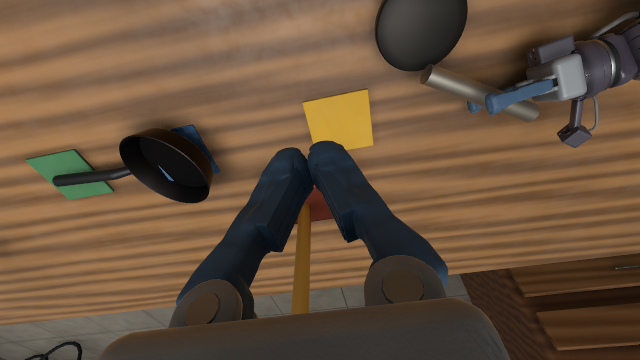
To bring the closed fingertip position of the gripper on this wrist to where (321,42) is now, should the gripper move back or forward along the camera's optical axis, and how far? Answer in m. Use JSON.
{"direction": "forward", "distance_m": 0.240}

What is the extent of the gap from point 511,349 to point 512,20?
1.328 metres

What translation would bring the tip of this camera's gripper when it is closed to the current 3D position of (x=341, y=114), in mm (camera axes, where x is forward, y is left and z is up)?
(300, -37, 94)

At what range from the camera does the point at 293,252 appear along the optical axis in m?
0.666

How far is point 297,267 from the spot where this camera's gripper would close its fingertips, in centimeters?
26.8

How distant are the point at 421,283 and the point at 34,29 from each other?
53.3cm

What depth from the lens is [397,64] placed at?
361 mm

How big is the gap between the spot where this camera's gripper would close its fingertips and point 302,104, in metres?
0.317

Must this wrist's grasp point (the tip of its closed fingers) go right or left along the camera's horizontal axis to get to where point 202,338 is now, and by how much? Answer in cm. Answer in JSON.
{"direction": "left", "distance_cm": 1.7}

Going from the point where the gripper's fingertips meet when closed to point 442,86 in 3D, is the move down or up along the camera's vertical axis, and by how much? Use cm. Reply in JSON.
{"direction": "up", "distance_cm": 11.1}

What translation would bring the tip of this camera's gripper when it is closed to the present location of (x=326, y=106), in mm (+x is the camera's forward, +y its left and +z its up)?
(291, -14, 104)

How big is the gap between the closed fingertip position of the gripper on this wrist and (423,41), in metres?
0.304

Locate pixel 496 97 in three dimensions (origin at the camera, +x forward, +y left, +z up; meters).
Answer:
(0.317, -0.205, 0.096)

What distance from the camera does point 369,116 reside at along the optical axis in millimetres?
425

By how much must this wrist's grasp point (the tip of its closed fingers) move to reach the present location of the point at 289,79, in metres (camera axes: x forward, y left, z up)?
(0.272, 0.040, 0.138)

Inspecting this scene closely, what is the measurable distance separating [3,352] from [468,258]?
16.813 ft

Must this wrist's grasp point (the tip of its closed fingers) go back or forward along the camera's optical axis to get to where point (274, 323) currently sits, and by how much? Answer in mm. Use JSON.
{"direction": "back", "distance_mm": 74}

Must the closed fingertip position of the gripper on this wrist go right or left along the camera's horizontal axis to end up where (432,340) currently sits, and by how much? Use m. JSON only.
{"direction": "right", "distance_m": 0.021}

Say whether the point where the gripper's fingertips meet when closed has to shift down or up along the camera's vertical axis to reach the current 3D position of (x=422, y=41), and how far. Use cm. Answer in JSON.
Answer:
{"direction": "up", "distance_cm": 16.5}

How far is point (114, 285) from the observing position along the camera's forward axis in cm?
76.0
